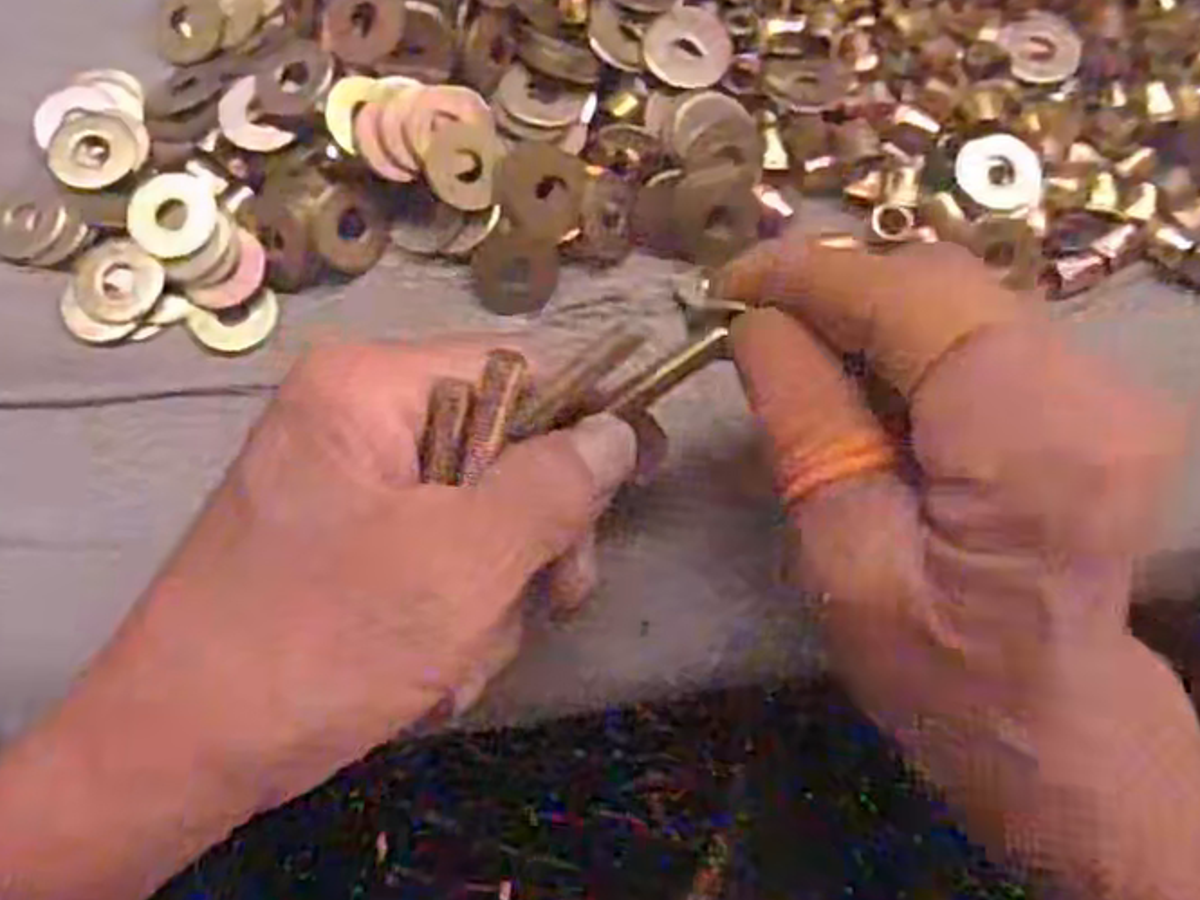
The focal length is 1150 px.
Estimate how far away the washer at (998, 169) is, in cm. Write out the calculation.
Edge pixels: (953, 174), (1044, 174)
Physical size ≈ 2.3 cm
Size in pixels = 1044 − 953 = 91 px
Depth = focal length × physical size ÷ size in pixels = 1150 × 2.3 ÷ 91 = 29.1 cm
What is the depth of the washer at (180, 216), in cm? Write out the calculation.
Edge pixels: (125, 215), (223, 215)
Physical size ≈ 2.4 cm
Size in pixels = 223 − 125 = 98 px
Depth = focal length × physical size ÷ size in pixels = 1150 × 2.4 ÷ 98 = 28.2 cm
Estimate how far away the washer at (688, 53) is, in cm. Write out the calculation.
Edge pixels: (641, 48), (734, 48)
Physical size ≈ 2.3 cm
Size in pixels = 734 − 641 = 93 px
Depth = focal length × physical size ÷ size in pixels = 1150 × 2.3 ÷ 93 = 28.4 cm
